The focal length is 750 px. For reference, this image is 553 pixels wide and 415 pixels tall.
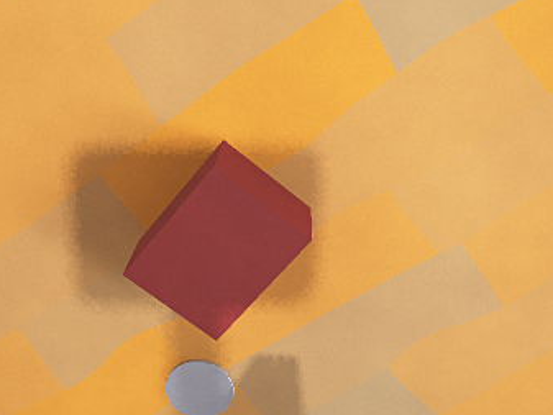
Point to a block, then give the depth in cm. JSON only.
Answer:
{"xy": [220, 241], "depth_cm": 23.1}

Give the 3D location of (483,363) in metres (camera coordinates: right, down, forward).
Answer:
(0.076, 0.057, 0.275)

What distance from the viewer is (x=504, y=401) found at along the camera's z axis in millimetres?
281

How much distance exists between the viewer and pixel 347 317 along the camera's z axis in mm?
269

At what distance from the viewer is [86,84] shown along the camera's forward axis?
24.0cm

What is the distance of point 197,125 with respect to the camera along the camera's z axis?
244 millimetres

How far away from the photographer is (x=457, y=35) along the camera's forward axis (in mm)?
230

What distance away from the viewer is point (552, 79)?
234 mm

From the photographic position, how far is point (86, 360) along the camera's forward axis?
0.280 m

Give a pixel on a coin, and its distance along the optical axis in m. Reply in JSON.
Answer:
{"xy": [199, 387], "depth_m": 0.281}

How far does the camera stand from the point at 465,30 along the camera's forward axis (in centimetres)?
22.9

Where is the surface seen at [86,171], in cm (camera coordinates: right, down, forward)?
(-6.4, -1.2, 25.1)
